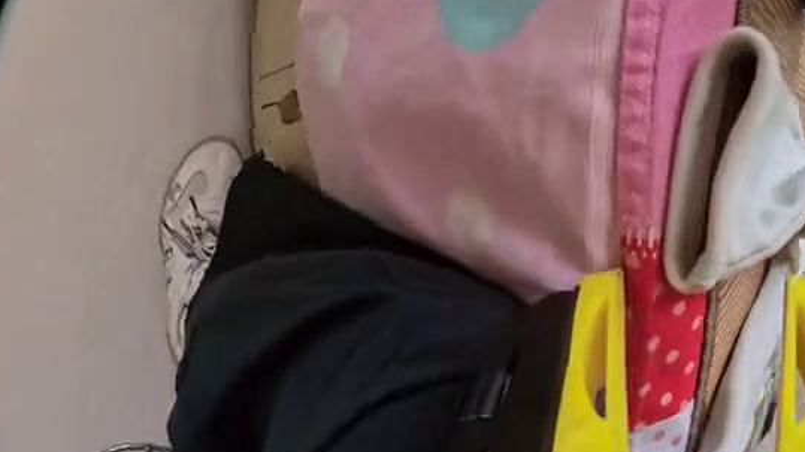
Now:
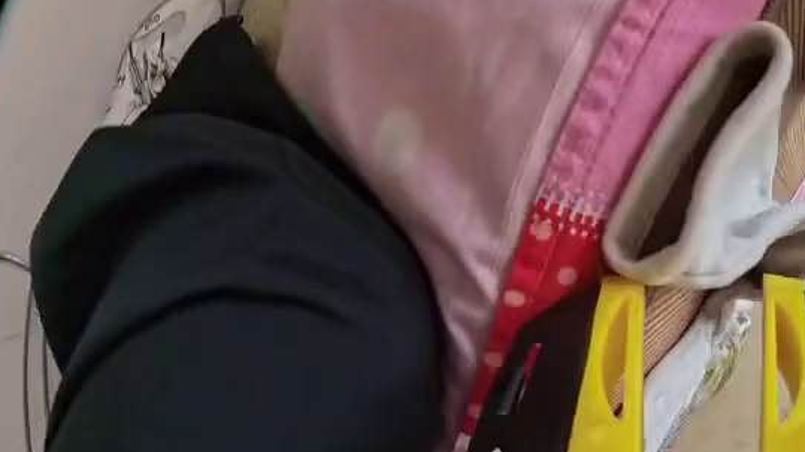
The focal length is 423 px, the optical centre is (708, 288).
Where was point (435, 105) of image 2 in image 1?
[492, 185]
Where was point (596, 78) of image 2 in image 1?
[626, 126]
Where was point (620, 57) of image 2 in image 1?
[638, 101]
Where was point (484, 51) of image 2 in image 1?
[516, 129]
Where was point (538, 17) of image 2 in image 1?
[550, 86]
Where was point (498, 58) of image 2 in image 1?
[531, 132]
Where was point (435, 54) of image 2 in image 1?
[474, 144]
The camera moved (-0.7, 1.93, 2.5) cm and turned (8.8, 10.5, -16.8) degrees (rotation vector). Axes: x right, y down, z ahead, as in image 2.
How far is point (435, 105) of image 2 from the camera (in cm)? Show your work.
In image 1: (492, 185)
Lens distortion: too large to triangulate
Depth ≈ 13.3 cm
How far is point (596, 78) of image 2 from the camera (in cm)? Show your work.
In image 1: (626, 126)
Lens distortion: too large to triangulate
Depth ≈ 13.0 cm
